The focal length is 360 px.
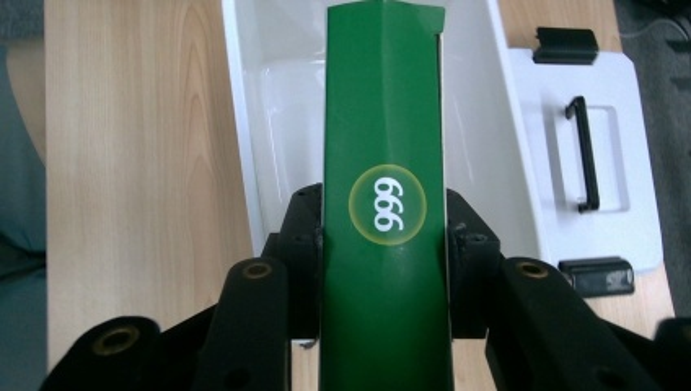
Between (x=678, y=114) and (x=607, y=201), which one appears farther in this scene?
(x=678, y=114)

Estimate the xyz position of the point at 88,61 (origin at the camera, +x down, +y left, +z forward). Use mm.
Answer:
(-120, 229, 315)

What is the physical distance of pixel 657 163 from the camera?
113.5cm

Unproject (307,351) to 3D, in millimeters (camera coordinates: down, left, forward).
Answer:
(138, 33, 312)

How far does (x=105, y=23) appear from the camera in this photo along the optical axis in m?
0.321

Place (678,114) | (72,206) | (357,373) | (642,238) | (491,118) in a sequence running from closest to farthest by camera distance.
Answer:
1. (357,373)
2. (491,118)
3. (72,206)
4. (642,238)
5. (678,114)

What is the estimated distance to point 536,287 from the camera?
0.219 feet

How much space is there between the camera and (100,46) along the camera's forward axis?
12.51 inches

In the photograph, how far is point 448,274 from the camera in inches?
3.11

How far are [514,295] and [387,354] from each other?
2.9cm

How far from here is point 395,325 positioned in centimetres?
7.6

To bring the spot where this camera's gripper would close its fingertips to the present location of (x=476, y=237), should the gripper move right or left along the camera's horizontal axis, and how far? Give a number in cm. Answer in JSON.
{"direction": "right", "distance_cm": 2.0}

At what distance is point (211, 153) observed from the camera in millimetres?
321

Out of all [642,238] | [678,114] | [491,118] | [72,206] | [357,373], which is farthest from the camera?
[678,114]

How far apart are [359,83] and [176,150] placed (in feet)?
0.911

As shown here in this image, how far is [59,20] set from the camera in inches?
12.41

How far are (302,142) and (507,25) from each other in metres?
0.260

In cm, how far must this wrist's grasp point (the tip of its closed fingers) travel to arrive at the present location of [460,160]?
26.6

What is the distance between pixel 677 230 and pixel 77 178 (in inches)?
60.77

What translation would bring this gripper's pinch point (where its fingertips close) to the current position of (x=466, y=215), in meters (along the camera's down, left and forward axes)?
(-0.001, -0.022, -0.024)

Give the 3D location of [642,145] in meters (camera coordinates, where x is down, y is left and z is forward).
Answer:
(-0.050, -0.305, 0.360)

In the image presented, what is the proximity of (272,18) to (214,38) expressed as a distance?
0.091 m

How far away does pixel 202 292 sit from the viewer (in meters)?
0.306

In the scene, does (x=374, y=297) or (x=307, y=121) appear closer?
(x=374, y=297)

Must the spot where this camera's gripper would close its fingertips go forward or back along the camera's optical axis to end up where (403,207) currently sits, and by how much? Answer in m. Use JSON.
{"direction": "back", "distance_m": 0.032}

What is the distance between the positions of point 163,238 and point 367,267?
0.922 feet

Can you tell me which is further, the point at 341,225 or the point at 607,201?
the point at 607,201
